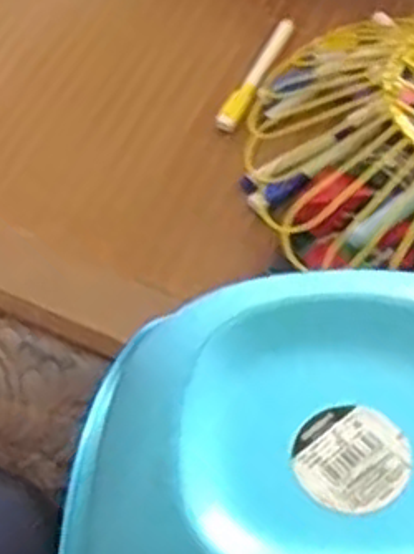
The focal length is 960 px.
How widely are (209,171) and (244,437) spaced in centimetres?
28.3

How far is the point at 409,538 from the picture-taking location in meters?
0.362

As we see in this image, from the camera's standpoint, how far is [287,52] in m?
0.694

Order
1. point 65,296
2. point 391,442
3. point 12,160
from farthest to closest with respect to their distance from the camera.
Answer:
1. point 12,160
2. point 65,296
3. point 391,442

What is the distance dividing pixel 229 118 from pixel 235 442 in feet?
1.038

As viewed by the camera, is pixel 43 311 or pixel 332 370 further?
pixel 43 311

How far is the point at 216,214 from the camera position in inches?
24.48

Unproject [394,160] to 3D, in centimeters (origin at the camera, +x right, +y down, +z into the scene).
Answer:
(10.9, -6.8, 56.8)

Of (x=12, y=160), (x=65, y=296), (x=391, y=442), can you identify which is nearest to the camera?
(x=391, y=442)

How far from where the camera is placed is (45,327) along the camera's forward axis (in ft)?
1.921

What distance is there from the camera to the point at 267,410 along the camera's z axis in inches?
15.79

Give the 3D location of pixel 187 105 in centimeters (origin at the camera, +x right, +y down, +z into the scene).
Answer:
(-1.3, -12.1, 67.1)

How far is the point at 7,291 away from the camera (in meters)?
0.580

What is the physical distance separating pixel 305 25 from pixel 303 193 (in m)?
0.181

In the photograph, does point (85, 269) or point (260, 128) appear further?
point (260, 128)

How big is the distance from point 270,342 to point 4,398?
25.6cm

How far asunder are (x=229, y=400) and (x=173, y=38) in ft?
1.227

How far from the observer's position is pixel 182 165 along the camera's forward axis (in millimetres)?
645

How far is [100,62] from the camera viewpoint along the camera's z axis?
0.686 metres

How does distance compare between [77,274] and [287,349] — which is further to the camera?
[77,274]

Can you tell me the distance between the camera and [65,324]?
58.0 centimetres

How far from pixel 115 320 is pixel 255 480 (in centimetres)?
22.0

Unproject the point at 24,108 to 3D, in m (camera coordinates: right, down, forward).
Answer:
(-0.130, -0.119, 0.668)
